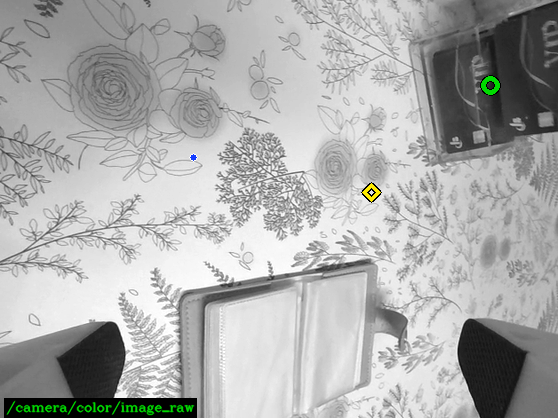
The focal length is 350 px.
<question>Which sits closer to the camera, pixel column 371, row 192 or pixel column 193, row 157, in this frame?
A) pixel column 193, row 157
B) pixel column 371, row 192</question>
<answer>A</answer>
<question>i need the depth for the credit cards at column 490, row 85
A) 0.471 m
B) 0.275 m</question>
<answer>B</answer>
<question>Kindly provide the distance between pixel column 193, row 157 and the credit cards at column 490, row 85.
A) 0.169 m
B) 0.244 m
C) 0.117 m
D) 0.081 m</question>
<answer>B</answer>
